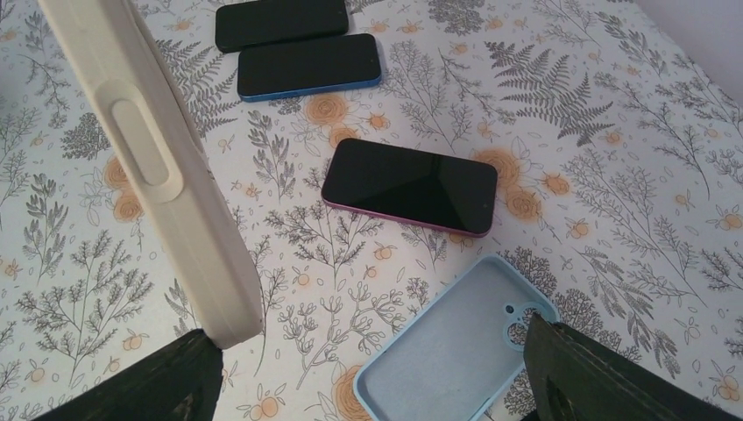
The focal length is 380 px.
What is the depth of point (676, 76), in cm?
38.8
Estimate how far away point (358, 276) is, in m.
0.30
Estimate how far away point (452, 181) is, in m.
0.33
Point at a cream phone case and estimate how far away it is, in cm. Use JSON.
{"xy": [99, 26], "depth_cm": 7.5}
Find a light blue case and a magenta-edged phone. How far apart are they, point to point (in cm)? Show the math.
Light blue case: pixel (437, 376), depth ≈ 27.0 cm
Magenta-edged phone: pixel (408, 186), depth ≈ 32.7 cm
Offset across the image ≈ 14.2 cm
Depth offset = 32.7 − 27.0 = 5.7 cm
Total distance = √(offset across the image² + depth offset²) = √(14.2² + 5.7²) = 15.3 cm
